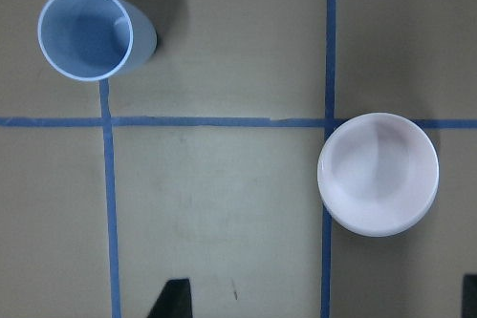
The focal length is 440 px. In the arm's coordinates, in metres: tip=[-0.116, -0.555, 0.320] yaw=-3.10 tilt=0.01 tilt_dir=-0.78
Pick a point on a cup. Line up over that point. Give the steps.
Cup: at (97, 37)
Spot straight below the gripper: (306, 149)
Error right in the image ≈ -0.207 m
Error up in the image ≈ 0.121 m
Image right, in the arm's axes = (cos(yaw), sin(yaw)) = (cos(-3.10), sin(-3.10)) = (-0.999, -0.042)
Image up, in the arm's axes = (-sin(yaw), cos(yaw)) = (0.042, -0.999)
Move = error right × image right + error up × image up = -0.207 × (-0.999, -0.042) + 0.121 × (0.042, -0.999) = (0.212, -0.112) m
New position = tip + move = (-0.116, -0.555) + (0.212, -0.112) = (0.096, -0.667) m
Distance to move = √(0.212² + (-0.112)²) = 0.240 m
Lined up before the move (within 0.02 m)? 0.240 ≥ 0.02, so no
